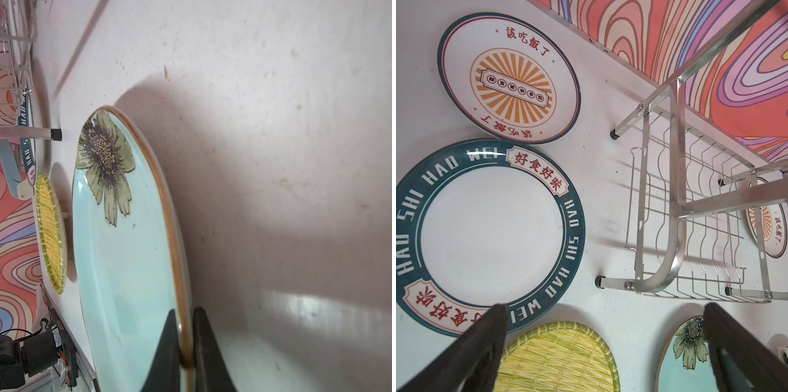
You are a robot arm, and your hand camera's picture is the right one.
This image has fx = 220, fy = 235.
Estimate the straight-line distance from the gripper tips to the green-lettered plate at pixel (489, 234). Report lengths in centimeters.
20.5 cm

